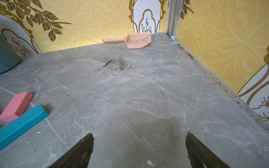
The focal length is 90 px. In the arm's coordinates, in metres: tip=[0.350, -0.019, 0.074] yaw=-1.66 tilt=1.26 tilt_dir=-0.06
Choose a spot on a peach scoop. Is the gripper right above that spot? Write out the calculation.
Peach scoop: at (137, 41)
Going straight down, the gripper lands at: (141, 155)
Gap right in the image ≈ -0.011 m
Gap up in the image ≈ 0.342 m
Image right, in the arm's axes = (cos(yaw), sin(yaw)) = (cos(-1.66), sin(-1.66)) = (-0.089, -0.996)
Image up, in the arm's axes = (-sin(yaw), cos(yaw)) = (0.996, -0.089)
Move = gap right * image right + gap up * image up = -0.011 * (-0.089, -0.996) + 0.342 * (0.996, -0.089) = (0.342, -0.019) m
New position = tip + move = (0.350, -0.019) + (0.342, -0.019) = (0.692, -0.038) m
Distance to move = sqrt(0.342^2 + (-0.019)^2) = 0.343 m
Lined up (within 0.02 m)? 0.343 >= 0.02, so no
